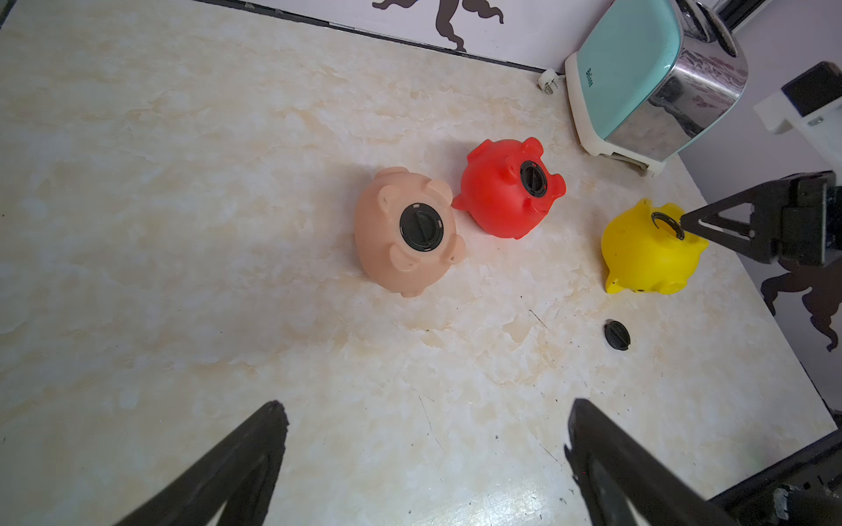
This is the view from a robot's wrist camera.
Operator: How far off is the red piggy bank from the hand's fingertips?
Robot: 278 mm
